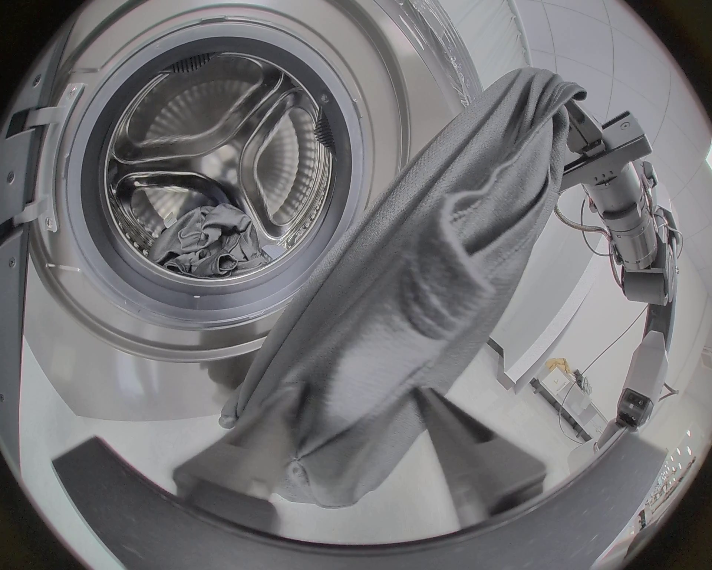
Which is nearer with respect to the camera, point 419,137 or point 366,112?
point 366,112

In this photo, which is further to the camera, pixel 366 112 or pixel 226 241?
pixel 226 241

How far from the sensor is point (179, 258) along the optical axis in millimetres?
248

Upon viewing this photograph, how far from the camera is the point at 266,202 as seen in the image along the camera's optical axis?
43.4cm

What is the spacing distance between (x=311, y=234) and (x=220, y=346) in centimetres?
22.0

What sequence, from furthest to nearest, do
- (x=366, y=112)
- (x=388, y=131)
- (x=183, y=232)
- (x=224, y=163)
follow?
1. (x=224, y=163)
2. (x=183, y=232)
3. (x=388, y=131)
4. (x=366, y=112)

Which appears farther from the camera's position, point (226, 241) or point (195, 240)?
point (226, 241)

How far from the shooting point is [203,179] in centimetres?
31.0

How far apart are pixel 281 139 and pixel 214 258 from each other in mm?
321

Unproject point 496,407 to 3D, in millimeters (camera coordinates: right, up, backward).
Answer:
(991, -871, -1013)

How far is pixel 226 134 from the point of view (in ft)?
0.927

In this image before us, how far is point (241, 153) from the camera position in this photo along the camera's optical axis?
0.322 metres

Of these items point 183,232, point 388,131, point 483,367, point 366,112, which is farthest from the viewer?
point 483,367

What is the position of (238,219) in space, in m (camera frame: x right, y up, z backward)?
(-0.203, 0.112, -0.293)

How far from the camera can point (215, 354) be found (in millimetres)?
237

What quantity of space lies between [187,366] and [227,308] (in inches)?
4.70

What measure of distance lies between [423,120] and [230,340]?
16.18 inches

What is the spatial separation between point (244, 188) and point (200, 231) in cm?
16.8

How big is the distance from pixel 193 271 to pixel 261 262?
115 millimetres

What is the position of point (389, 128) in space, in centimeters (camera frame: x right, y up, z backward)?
(4.2, 19.3, -19.9)

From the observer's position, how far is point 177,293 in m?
0.202

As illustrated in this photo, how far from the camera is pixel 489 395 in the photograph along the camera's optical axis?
3.598 ft

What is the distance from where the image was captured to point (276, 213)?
47.7 cm
